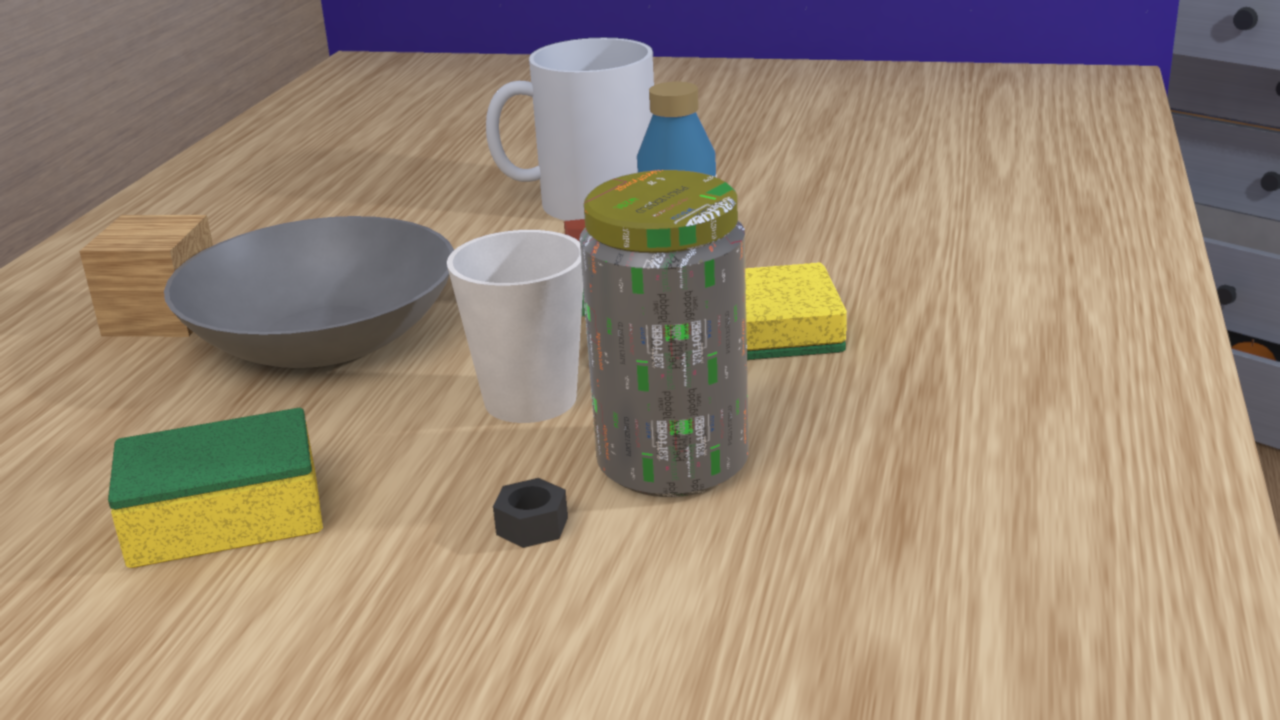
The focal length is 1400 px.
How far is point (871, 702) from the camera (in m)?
0.568
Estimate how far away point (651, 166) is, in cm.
86.1
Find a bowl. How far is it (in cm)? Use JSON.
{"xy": [311, 289], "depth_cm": 93.5}
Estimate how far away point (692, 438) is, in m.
0.687
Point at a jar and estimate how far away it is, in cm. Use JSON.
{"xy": [666, 330], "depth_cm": 65.8}
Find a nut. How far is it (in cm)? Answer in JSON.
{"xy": [530, 512], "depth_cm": 67.2}
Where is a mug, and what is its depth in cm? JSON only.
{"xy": [580, 118], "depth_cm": 100.2}
